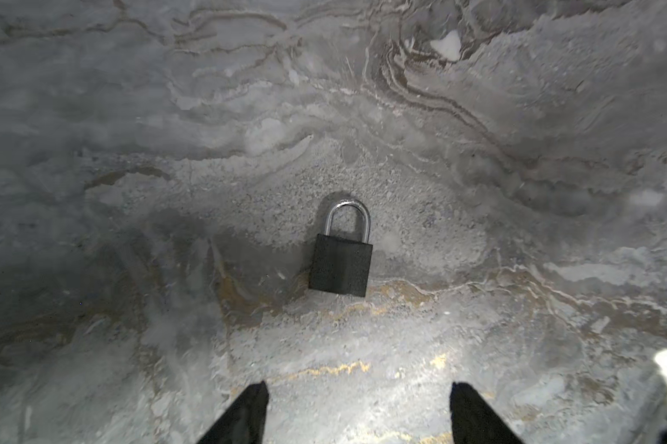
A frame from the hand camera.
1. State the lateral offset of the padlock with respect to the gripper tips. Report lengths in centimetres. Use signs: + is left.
+1
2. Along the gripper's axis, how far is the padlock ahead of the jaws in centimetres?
7
